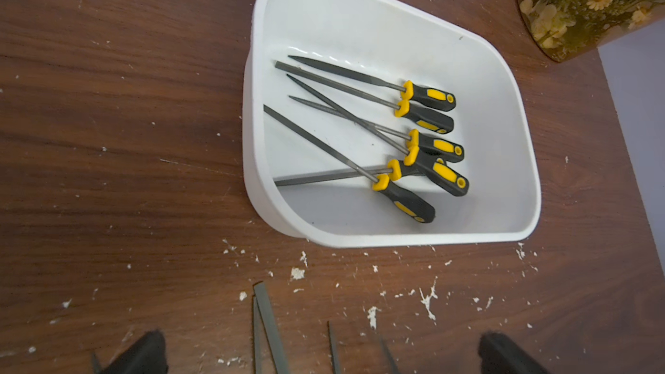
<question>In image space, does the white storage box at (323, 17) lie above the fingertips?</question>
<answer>yes</answer>
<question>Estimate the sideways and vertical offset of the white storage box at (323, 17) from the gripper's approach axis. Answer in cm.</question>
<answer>right by 0.3 centimetres, up by 6.6 centimetres</answer>
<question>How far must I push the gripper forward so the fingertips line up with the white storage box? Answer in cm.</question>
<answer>19.0 centimetres</answer>
